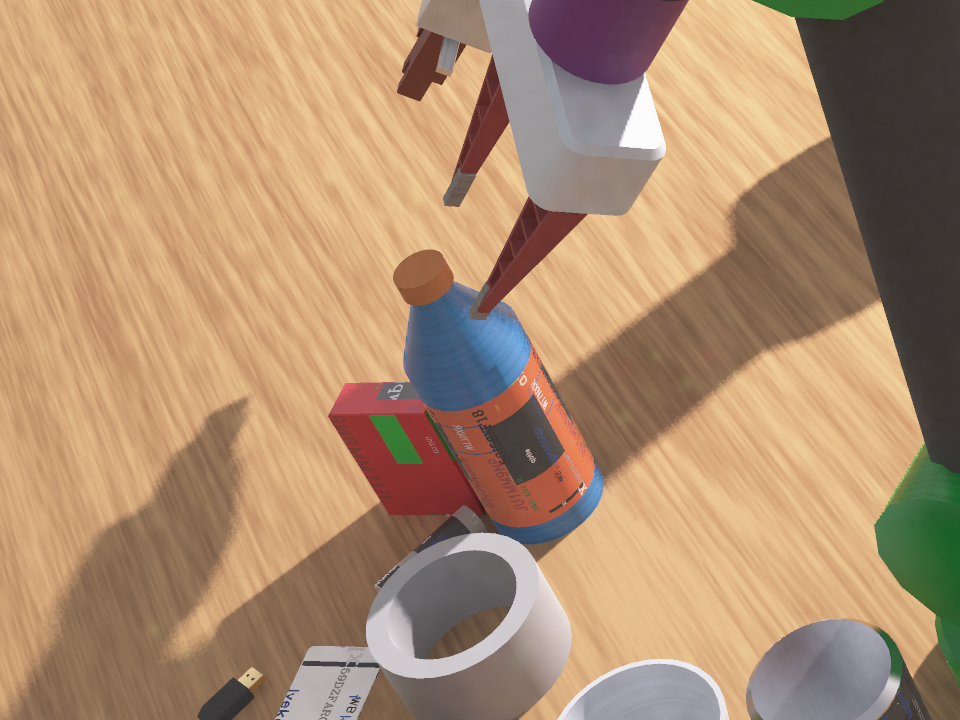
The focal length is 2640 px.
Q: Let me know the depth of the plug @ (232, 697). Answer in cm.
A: 150
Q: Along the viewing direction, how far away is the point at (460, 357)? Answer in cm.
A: 142
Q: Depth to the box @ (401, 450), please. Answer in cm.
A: 152
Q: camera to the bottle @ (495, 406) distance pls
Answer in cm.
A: 143
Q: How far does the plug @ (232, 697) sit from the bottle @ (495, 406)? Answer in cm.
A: 23
